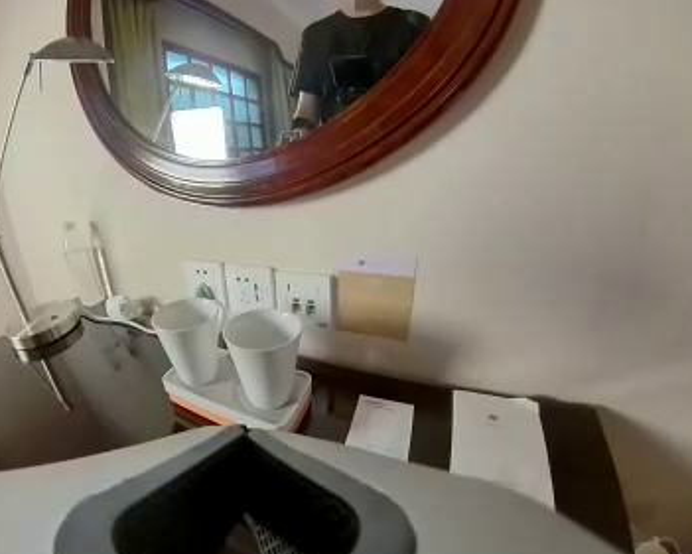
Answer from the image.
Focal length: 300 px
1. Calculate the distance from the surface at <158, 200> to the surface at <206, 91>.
Roughly 0.218 m
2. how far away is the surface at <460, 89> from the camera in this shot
Roughly 0.282 m
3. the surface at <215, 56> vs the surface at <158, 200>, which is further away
The surface at <158, 200>
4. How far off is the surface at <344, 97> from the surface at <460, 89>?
Roughly 0.124 m
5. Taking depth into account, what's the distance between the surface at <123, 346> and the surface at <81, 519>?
Roughly 0.542 m
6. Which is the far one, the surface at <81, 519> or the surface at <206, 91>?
The surface at <206, 91>
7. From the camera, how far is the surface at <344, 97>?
Roughly 0.317 m
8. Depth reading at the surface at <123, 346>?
Roughly 0.440 m
